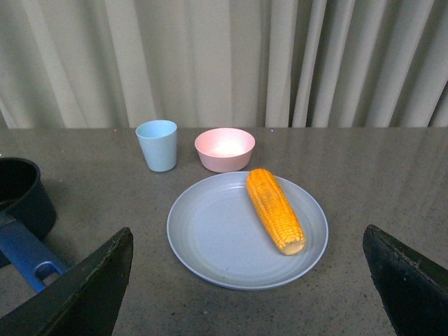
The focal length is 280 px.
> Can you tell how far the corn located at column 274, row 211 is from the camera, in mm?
384
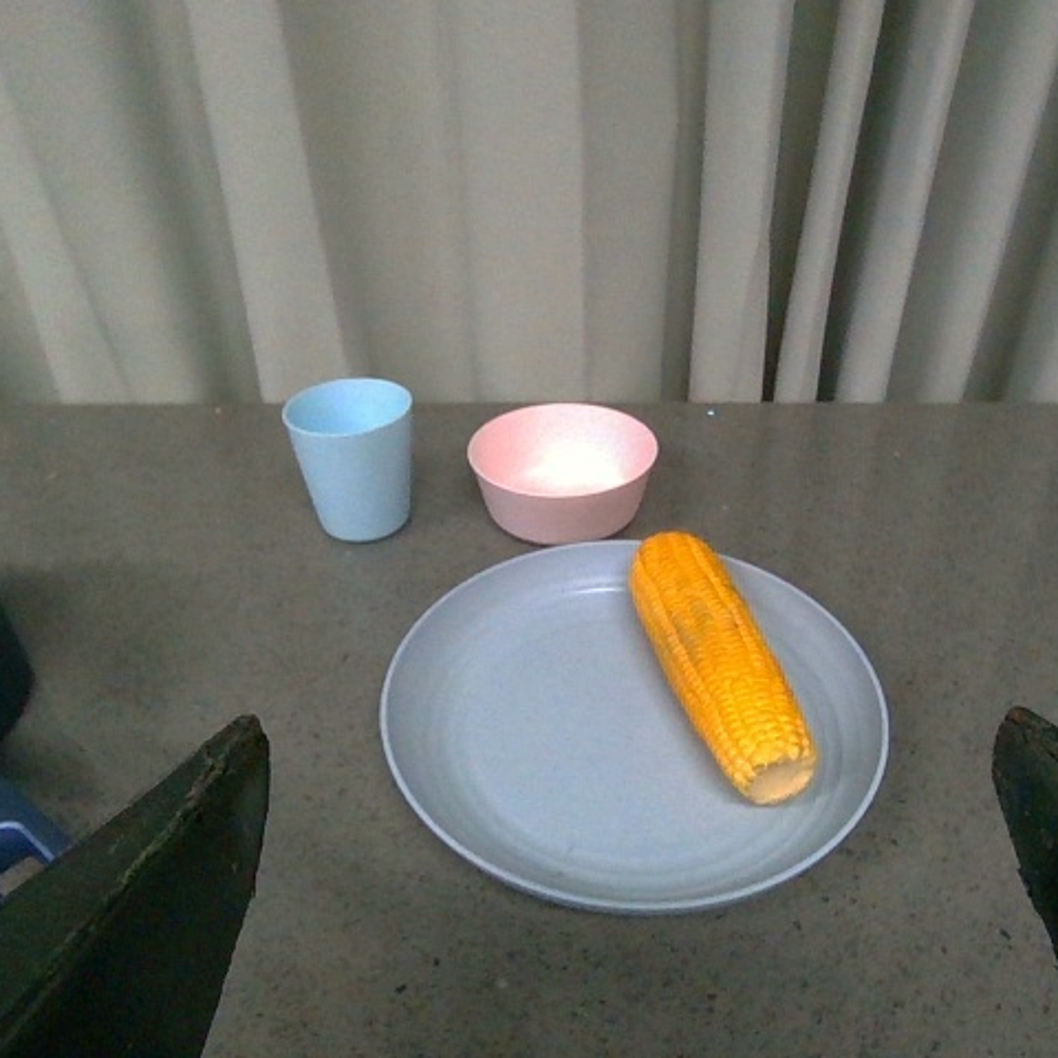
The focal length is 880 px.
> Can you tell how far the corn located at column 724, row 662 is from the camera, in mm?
384
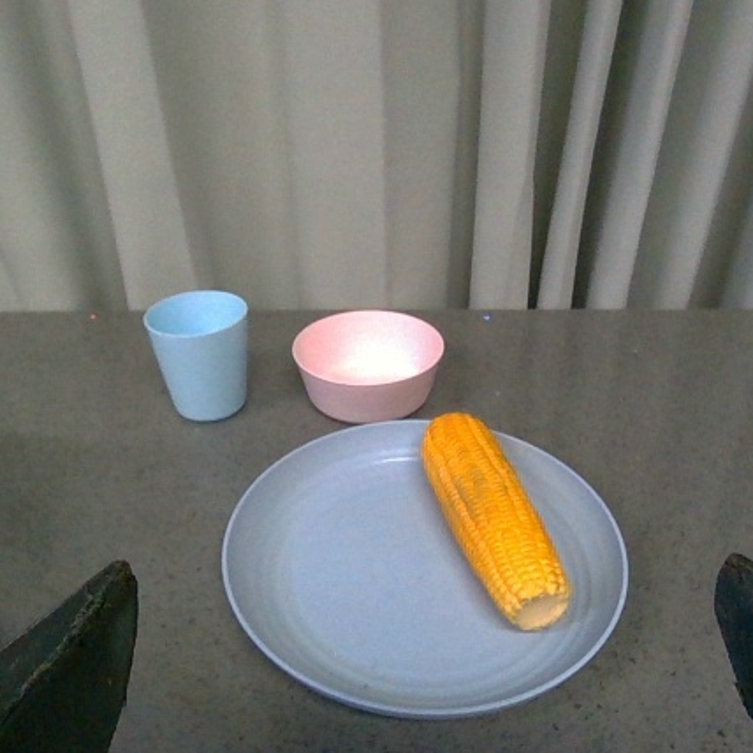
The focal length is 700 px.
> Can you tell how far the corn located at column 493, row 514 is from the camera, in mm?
386
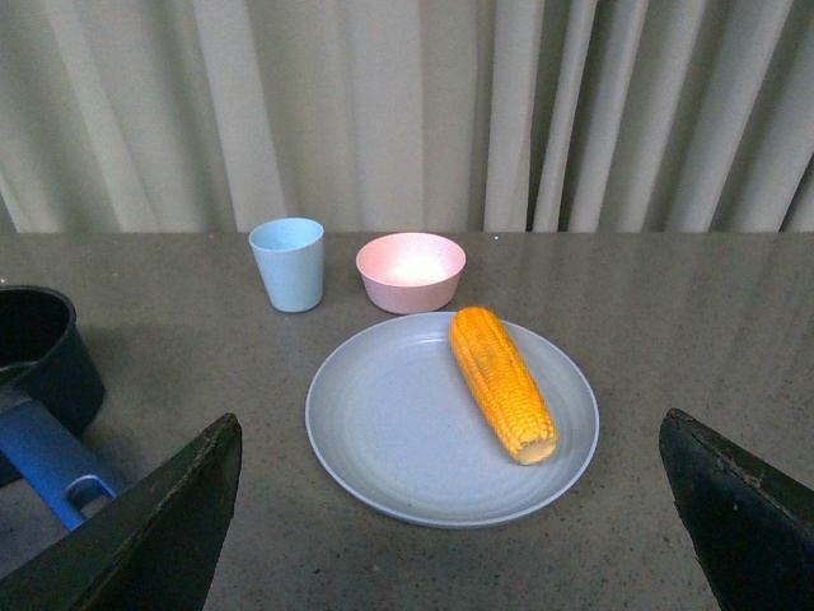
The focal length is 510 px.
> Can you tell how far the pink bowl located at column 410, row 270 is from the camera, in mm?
607
